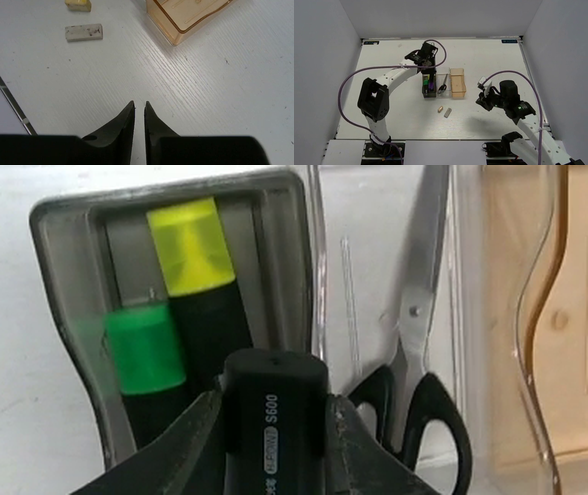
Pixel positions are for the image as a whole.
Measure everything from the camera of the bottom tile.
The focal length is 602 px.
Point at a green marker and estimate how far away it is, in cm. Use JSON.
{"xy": [145, 352], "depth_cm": 23.1}
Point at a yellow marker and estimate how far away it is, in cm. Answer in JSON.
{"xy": [192, 254], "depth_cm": 22.5}
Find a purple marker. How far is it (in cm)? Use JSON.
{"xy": [272, 489], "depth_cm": 14.1}
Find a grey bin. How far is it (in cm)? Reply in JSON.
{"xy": [66, 289], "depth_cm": 21.9}
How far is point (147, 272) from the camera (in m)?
0.24
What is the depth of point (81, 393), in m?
0.25
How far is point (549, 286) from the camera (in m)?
0.27
